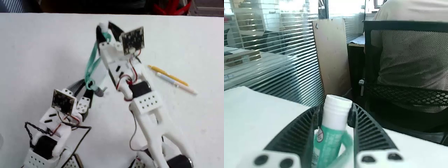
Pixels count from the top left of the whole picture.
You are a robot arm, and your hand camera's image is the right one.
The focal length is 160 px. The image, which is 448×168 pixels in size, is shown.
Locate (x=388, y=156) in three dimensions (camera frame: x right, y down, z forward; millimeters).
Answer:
(24, 36, 78)

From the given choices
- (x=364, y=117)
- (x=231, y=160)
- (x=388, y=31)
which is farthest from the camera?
(x=388, y=31)

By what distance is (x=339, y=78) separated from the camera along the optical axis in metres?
1.405

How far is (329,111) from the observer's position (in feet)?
0.405

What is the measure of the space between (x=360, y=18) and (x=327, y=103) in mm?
1888

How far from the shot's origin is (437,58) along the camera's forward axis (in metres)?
0.708

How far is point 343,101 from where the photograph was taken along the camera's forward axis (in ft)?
0.406

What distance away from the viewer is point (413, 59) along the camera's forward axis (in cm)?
75.5

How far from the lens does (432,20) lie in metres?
0.700

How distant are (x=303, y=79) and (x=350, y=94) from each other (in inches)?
26.37

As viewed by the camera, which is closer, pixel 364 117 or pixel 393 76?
pixel 364 117

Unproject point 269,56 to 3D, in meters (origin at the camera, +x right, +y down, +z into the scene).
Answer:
(-0.377, -0.146, 0.848)

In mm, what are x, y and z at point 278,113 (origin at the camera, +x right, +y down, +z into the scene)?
(-200, 95, 513)

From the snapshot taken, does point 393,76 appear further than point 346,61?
No

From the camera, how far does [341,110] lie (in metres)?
0.123

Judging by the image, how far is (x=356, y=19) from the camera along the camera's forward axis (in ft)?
5.721

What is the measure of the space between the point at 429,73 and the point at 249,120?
76.8 cm

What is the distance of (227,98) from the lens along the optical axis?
23.94 inches

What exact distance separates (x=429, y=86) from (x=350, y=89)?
0.913 metres

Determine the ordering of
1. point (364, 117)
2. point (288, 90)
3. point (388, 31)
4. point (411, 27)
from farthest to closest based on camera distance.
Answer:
point (288, 90) > point (388, 31) > point (411, 27) > point (364, 117)

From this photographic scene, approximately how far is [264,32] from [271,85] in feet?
0.914

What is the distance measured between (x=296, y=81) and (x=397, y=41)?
0.659 m

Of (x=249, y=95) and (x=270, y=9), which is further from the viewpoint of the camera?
(x=270, y=9)
